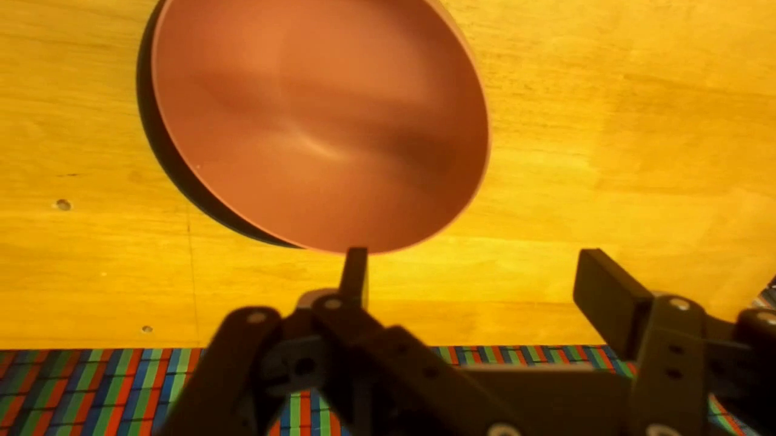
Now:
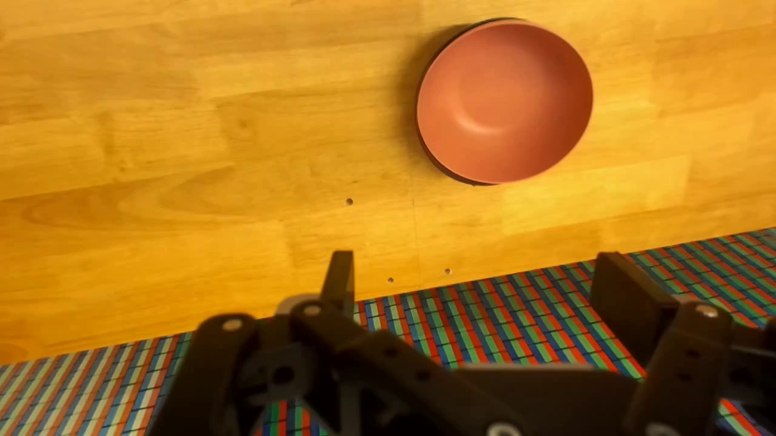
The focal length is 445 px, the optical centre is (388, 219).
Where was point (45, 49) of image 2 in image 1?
out of view
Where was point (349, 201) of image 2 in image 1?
[63, 204]
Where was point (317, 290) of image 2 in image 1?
[13, 326]
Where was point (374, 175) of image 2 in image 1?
[113, 172]
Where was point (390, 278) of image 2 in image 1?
[146, 327]
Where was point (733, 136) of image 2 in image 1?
[680, 234]
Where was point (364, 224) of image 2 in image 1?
[96, 245]
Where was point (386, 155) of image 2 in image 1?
[136, 144]
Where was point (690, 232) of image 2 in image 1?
[589, 335]
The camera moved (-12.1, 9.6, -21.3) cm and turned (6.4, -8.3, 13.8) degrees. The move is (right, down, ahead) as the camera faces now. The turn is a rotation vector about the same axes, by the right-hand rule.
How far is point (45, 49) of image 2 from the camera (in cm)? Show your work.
Same point in image 1: out of view, so can't triangulate
Estimated depth ≈ 42.7 cm
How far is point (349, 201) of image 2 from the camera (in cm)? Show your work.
Same point in image 1: (63, 204)
Lens distortion: small
Corrected for the turn = (63, 204) rotated by (-6.4, 8.3, -13.8) degrees = (160, 317)
Disparity in x = 160 − 349 = -189 px
Pixels from centre = 160 − 388 = -228 px
Depth = (focal length × move right − pixels from centre × move ahead) / disparity = (445 × (-12.1) − (-228) × (-21.3)) / (-189) = (-5384.5 − 4856.4) / (-189) = -10240.9 / (-189) = 54.2 cm
